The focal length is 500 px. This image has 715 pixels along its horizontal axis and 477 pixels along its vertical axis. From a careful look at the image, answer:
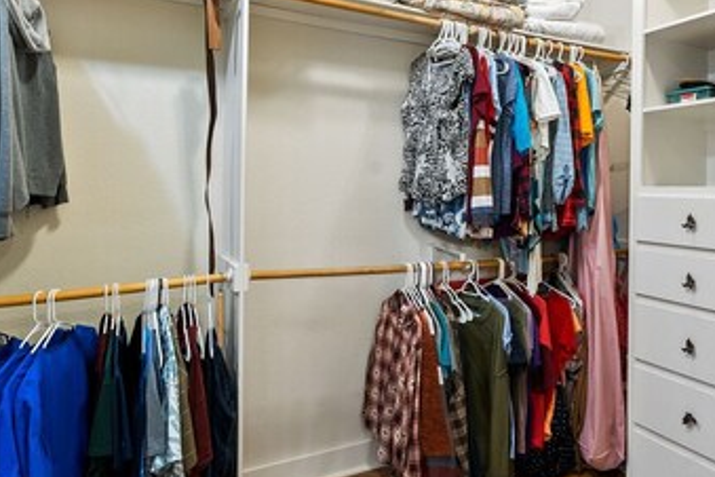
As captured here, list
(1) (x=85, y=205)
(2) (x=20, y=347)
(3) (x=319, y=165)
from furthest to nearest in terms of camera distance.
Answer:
1. (3) (x=319, y=165)
2. (1) (x=85, y=205)
3. (2) (x=20, y=347)

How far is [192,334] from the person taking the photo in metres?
1.59

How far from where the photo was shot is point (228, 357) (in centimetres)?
171

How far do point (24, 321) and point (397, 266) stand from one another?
1.25 m

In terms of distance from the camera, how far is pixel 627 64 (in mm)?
2151

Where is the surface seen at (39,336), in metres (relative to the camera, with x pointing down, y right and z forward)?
(0.26, -0.87, 1.49)

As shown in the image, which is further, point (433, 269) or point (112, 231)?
point (433, 269)

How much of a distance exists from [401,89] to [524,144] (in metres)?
0.61

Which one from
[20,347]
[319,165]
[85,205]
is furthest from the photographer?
[319,165]

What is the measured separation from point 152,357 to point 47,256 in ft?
1.86

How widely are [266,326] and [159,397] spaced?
0.65 metres

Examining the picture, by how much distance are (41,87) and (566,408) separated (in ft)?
7.19

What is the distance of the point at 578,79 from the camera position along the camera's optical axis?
197cm

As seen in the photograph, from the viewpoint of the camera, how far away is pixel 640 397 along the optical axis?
193 centimetres

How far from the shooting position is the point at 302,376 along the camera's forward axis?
2.13m

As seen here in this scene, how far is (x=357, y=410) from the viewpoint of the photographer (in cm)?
224

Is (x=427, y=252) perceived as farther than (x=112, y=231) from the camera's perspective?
Yes

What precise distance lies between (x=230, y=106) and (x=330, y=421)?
1.34 meters

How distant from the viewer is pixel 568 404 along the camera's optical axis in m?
2.12

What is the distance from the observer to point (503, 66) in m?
1.86

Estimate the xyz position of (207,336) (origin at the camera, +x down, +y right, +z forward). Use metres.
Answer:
(0.29, -0.45, 1.64)

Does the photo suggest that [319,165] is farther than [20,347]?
Yes

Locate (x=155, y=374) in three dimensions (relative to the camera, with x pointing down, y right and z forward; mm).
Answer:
(361, -543, 1462)
